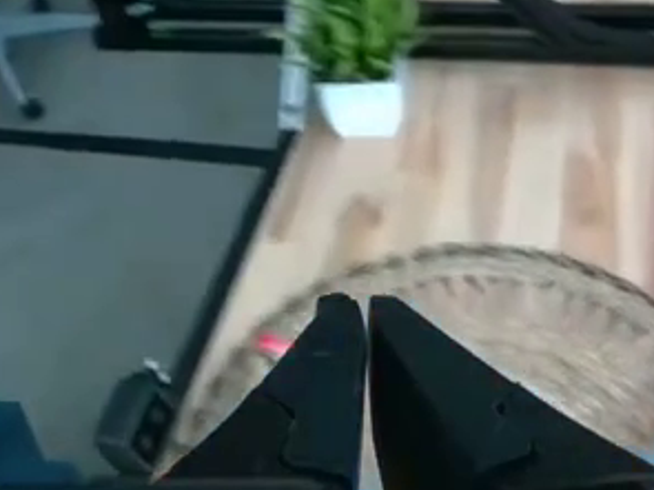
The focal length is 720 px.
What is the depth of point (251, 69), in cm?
209.6
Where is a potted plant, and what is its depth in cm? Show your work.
Pixel: (353, 18)
Endpoints: (291, 34), (413, 44)
Size in the image = √((413 − 291)² + (44 − 34)²) = 122 px
True size ≈ 9.7 cm
Depth = focal length × true size ÷ size in the image = 720 × 9.7 ÷ 122 = 57.2 cm
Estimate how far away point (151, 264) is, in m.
1.661
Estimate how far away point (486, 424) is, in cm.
6.8
